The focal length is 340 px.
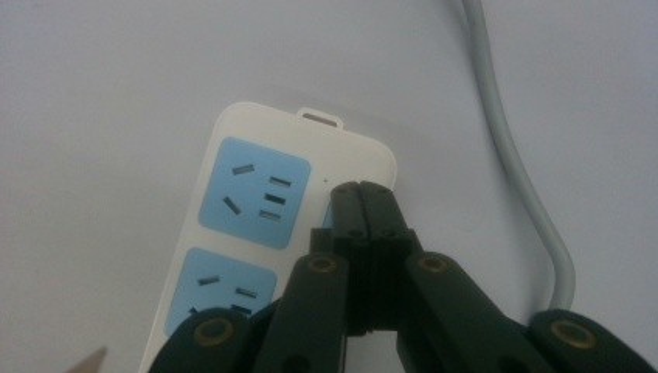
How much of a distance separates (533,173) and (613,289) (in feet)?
0.223

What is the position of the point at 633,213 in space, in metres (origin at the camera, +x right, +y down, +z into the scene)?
(0.146, 0.013, 0.160)

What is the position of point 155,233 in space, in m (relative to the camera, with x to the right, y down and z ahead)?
(-0.077, 0.021, 0.151)

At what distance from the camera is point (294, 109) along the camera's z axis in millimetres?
153

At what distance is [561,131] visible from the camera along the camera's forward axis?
15.9cm

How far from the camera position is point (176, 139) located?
0.497 feet

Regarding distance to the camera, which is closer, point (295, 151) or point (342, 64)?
point (295, 151)

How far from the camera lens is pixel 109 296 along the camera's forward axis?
5.90 inches

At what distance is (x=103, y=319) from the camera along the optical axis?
0.150 meters

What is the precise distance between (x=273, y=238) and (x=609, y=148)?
163 millimetres

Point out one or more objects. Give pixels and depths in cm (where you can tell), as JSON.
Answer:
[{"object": "cable", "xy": [512, 146]}, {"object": "power strip", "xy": [256, 226], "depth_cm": 12.4}, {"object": "top blue socket", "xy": [255, 191], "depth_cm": 12.4}]

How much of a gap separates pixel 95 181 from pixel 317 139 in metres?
0.104

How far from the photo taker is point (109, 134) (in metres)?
0.150

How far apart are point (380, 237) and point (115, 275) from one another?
0.133m

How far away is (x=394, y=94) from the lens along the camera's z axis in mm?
156

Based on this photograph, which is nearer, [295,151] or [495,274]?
[295,151]

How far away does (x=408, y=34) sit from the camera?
0.156 meters

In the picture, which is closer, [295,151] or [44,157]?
[295,151]
